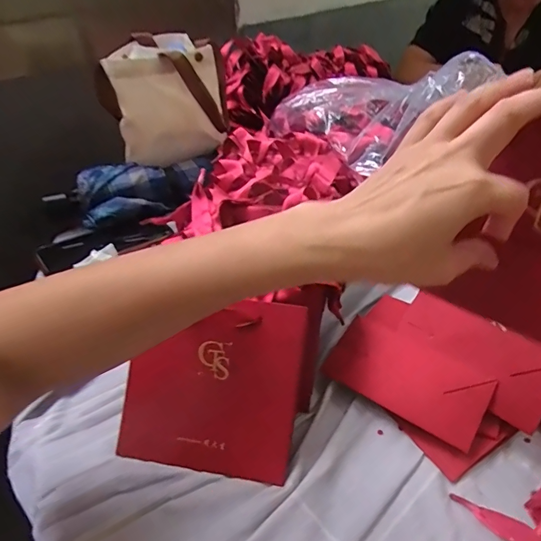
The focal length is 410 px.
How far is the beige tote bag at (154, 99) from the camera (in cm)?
60.7
